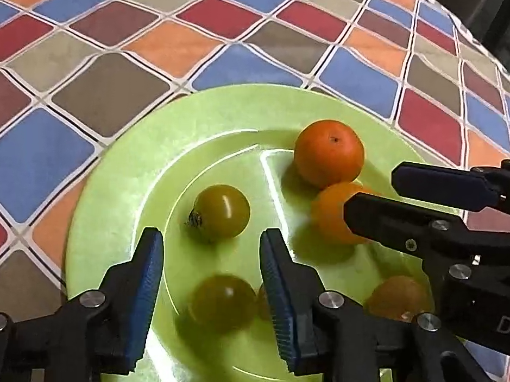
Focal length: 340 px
> Turn the picture a quarter turn clockwise: would the small orange at pixel column 328, row 209 be above or below the green fruit at pixel column 222, row 211?
Below.
> Keeping the large orange at pixel column 328, row 150 visible while masking the green fruit at pixel column 222, row 211, from which side of the image should a card slide in: right or left?
Left.
